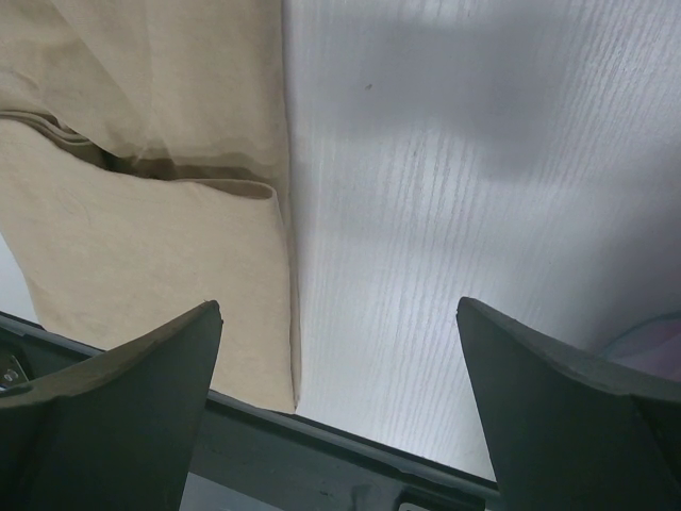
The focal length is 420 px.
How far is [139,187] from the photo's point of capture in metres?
0.213

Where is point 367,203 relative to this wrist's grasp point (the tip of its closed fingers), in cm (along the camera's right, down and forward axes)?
(1.5, -4.7, 6.2)

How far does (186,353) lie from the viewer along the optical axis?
117 millimetres

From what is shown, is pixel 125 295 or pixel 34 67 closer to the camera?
pixel 34 67

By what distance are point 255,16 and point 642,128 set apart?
0.153 meters

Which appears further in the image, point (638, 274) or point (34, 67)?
point (34, 67)

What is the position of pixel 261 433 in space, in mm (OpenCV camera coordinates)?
(-71, 152, 364)

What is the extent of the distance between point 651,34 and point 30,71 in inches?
10.88

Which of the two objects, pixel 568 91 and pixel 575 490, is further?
pixel 568 91

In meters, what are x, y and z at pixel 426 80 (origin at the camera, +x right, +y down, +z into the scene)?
(0.035, -0.075, 0.172)

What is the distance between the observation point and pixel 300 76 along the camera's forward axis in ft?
0.615

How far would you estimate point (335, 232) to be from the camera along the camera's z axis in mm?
227

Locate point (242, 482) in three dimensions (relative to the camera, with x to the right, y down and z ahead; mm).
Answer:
(-103, 230, 427)

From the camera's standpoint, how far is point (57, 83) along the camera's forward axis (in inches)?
8.10

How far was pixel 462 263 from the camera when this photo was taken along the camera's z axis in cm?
21.2

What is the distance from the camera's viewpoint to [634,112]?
0.504 ft

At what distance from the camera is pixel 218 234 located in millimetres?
222

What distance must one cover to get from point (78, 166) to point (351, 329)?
0.595ft

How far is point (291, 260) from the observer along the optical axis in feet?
0.731

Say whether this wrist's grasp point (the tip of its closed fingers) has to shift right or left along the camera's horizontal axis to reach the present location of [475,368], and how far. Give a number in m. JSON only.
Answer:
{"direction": "right", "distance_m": 0.044}

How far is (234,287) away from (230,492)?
1.038ft

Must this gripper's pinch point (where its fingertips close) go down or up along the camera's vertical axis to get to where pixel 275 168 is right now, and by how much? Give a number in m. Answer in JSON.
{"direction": "up", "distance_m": 0.062}

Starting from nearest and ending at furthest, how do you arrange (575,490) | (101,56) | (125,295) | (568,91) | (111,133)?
(575,490), (568,91), (101,56), (111,133), (125,295)

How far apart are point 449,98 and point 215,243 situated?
0.460 ft

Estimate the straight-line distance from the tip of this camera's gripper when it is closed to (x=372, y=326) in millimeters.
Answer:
110

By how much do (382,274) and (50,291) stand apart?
26.8 centimetres

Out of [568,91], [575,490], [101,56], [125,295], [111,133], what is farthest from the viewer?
[125,295]
